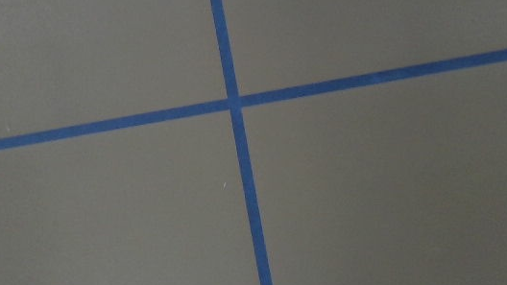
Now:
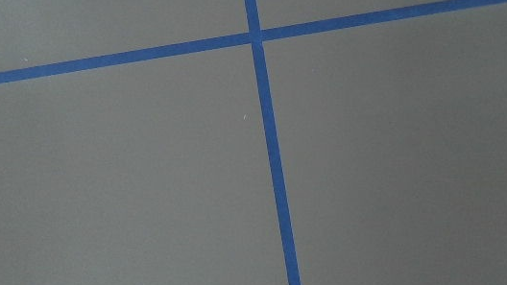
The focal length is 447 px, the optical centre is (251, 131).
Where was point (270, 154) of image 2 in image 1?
[251, 222]
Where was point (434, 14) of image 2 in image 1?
[419, 77]
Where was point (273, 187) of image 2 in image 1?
[254, 257]
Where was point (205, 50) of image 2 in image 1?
[185, 117]
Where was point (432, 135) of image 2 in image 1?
[418, 204]
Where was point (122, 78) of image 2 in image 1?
[102, 146]
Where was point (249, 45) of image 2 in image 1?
[227, 111]
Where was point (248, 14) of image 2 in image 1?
[227, 80]
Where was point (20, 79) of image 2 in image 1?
[4, 148]
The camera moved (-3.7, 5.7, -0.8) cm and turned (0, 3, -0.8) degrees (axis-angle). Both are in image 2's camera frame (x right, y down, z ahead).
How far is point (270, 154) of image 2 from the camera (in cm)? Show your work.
Match in image 1: (251, 222)
Lens distortion: small
With the camera's turn undone = (251, 222) rotated by (0, -3, 0.8) degrees = (226, 222)
Parallax in y = 222 - 154 = 68 px
Pixels from centre = 222 - 131 = 91 px
Depth = (focal length * move down - pixels from centre * move ahead) / parallax = (447 * 5.7 - 91 * (-0.8)) / 68 = (2547.9 - (-72.8)) / 68 = 2620.7 / 68 = 38.5 cm
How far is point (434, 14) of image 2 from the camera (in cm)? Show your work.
Match in image 1: (419, 77)
Lens distortion: small
With the camera's turn undone = (419, 77) rotated by (0, -3, 0.8) degrees = (393, 80)
Parallax in y = 80 - 14 = 66 px
Pixels from centre = 80 - 131 = -51 px
Depth = (focal length * move down - pixels from centre * move ahead) / parallax = (447 * 5.7 - (-51) * (-0.8)) / 66 = (2547.9 - 40.8) / 66 = 2507.1 / 66 = 38.0 cm
